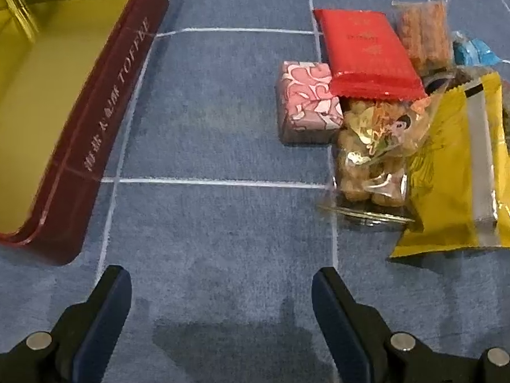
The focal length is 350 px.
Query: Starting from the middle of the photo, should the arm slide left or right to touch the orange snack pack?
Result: Right.
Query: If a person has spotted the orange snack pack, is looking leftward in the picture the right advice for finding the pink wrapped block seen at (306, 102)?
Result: Yes.
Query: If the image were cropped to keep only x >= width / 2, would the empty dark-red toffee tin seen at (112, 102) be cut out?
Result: Yes.
